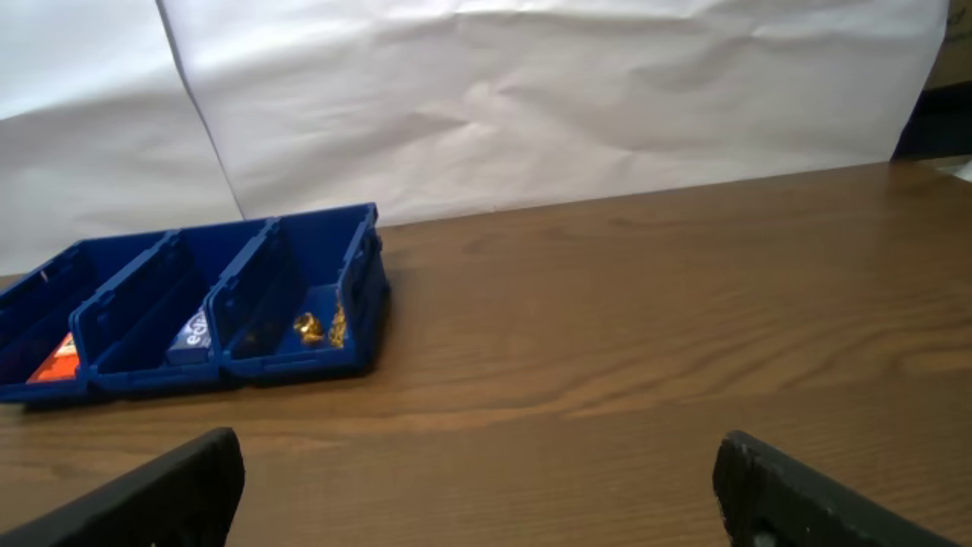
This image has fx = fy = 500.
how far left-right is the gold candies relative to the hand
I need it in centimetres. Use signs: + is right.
-14.9
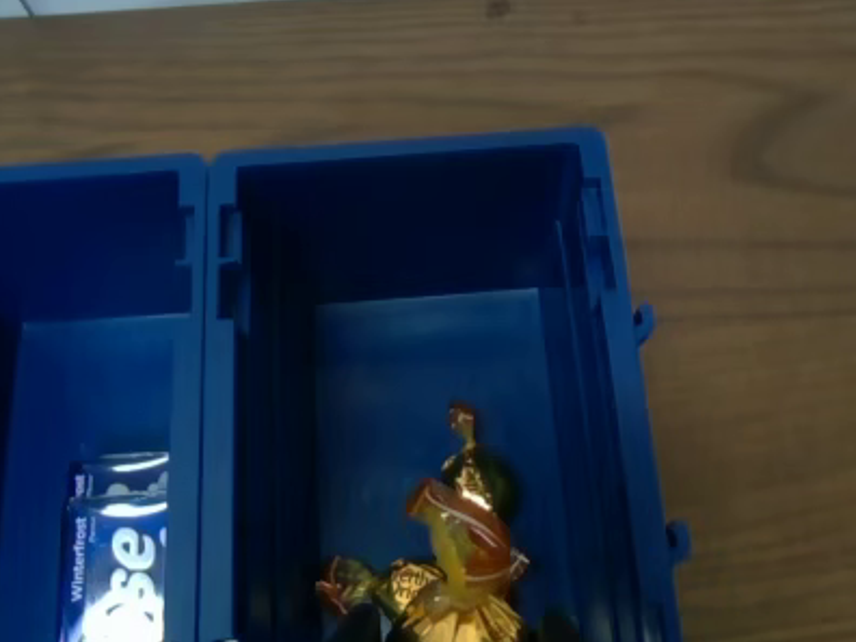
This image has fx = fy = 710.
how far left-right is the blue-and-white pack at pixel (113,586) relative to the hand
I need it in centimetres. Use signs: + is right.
-9.2
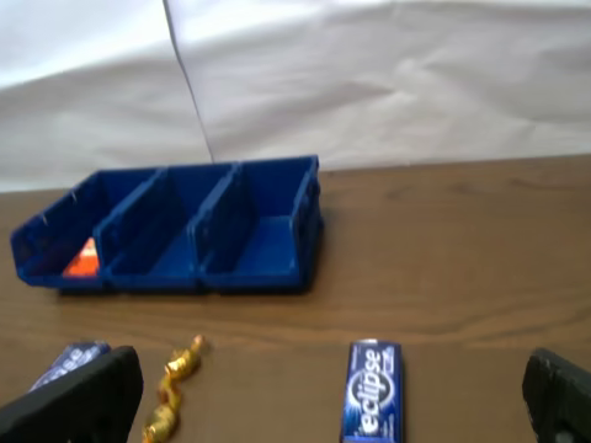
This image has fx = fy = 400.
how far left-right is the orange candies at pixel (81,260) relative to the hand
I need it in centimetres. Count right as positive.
-28.6
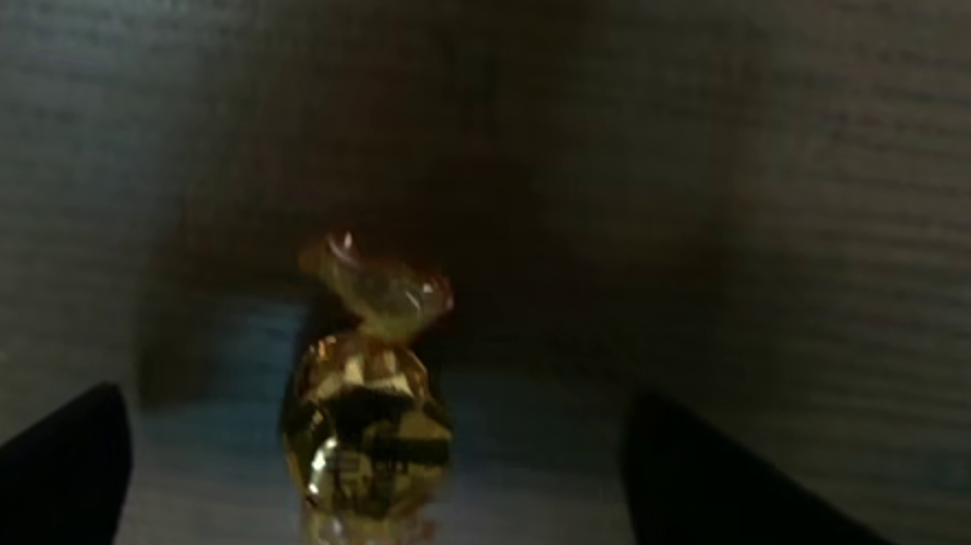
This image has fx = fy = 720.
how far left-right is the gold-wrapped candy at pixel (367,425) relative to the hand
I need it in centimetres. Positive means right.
-0.2
